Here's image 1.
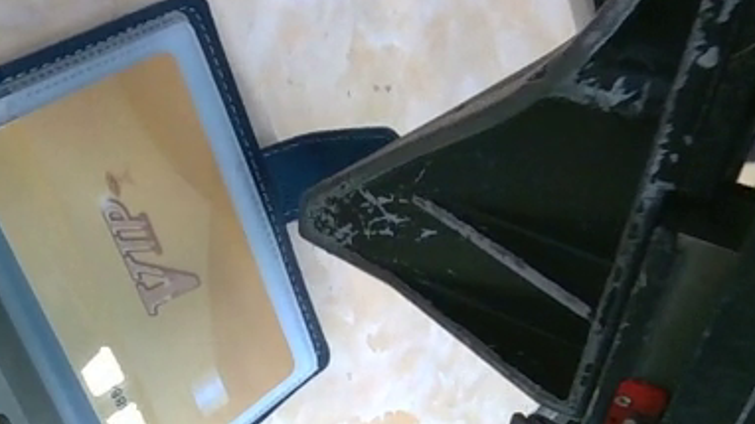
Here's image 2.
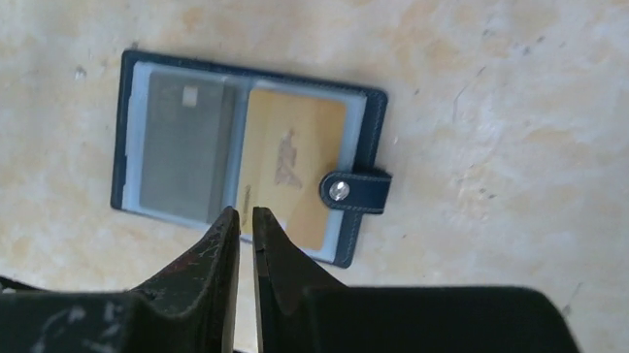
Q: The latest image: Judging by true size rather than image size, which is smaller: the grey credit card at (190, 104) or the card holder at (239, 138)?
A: The grey credit card
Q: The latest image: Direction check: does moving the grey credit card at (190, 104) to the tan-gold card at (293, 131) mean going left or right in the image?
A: Right
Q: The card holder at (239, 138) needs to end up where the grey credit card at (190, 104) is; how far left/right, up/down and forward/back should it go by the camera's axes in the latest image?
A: Left 1.1 inches / up 0.8 inches / forward 0.1 inches
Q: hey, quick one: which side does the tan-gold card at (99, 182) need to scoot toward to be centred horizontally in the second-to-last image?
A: Right
